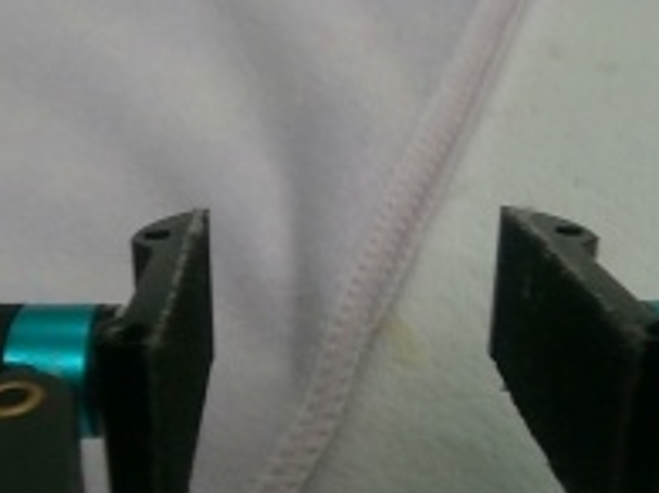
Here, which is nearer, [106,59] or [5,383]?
[5,383]

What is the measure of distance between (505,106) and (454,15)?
31mm

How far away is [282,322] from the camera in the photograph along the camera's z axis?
5.19 inches

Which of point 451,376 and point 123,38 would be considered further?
point 123,38

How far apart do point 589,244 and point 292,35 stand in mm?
106

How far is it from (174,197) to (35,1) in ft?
0.29

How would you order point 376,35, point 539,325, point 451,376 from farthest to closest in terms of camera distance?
point 376,35, point 451,376, point 539,325

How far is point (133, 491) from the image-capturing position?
72 mm

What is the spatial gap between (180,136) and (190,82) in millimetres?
17

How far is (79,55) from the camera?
18.2 centimetres

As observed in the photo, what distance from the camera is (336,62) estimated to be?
167 millimetres

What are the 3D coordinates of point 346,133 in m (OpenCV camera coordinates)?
(0.003, -0.024, 0.155)

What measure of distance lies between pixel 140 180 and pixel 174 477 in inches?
3.61

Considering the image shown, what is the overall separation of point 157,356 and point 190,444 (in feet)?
0.06

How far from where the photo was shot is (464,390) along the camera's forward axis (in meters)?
0.12

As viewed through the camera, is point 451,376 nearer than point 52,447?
No

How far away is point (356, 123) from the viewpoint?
0.514 feet

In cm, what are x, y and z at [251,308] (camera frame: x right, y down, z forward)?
(-1.4, 1.1, 13.4)

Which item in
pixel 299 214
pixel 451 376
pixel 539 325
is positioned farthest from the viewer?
pixel 299 214

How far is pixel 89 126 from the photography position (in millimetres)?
167

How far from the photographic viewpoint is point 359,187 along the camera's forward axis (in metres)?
0.15

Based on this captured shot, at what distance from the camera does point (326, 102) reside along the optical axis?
0.528ft

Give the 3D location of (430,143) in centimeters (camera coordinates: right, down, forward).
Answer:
(2.0, -2.1, 15.1)
